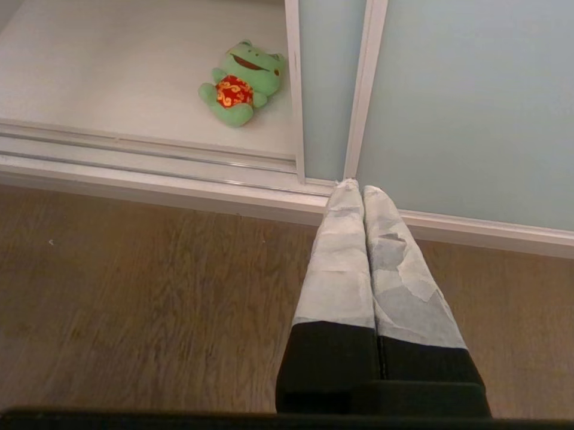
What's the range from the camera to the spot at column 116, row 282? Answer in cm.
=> The spot at column 116, row 282 appears at a camera distance of 73.5 centimetres.
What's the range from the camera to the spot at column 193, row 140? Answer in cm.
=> The spot at column 193, row 140 appears at a camera distance of 77.3 centimetres.
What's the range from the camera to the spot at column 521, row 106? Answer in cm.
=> The spot at column 521, row 106 appears at a camera distance of 42.8 centimetres.
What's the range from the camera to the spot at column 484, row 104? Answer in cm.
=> The spot at column 484, row 104 appears at a camera distance of 43.4 centimetres.
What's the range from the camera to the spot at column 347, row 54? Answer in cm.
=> The spot at column 347, row 54 appears at a camera distance of 45.3 centimetres.
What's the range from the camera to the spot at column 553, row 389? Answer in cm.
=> The spot at column 553, row 389 appears at a camera distance of 61.4 centimetres.
